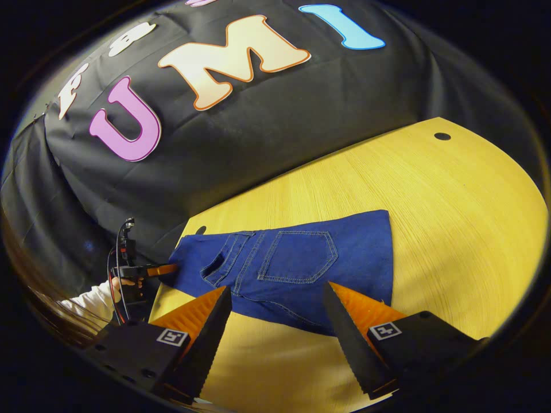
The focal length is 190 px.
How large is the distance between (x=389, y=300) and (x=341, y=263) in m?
0.105

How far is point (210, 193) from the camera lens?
63.9 centimetres

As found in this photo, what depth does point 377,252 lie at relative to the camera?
0.786 ft

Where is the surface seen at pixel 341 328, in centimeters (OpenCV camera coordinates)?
(4.2, 8.6, 8.5)

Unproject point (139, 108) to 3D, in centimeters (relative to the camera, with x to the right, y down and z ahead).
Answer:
(-41.3, -34.6, 36.3)

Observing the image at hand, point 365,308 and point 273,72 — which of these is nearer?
point 365,308

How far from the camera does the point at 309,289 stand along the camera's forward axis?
0.849 ft

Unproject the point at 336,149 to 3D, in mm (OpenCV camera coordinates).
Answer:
(193, -205, 539)

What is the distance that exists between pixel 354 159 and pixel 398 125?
24.8 cm

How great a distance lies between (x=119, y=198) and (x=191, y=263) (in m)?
0.546

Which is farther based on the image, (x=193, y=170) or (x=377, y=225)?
(x=193, y=170)

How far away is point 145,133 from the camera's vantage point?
17.20 inches

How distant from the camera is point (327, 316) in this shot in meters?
0.210

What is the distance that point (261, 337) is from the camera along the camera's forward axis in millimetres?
235

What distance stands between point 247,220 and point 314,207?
201mm

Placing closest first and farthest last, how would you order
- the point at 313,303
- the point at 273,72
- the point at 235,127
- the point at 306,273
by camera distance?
the point at 313,303 → the point at 306,273 → the point at 273,72 → the point at 235,127

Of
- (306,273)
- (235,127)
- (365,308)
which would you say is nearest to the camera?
(365,308)

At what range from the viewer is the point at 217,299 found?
0.393 feet

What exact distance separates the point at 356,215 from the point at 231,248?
0.288 m

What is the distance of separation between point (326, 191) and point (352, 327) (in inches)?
15.14

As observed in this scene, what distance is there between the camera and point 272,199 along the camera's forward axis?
1.727 feet

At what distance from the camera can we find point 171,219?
72.1 centimetres

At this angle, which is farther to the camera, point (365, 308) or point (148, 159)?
point (148, 159)
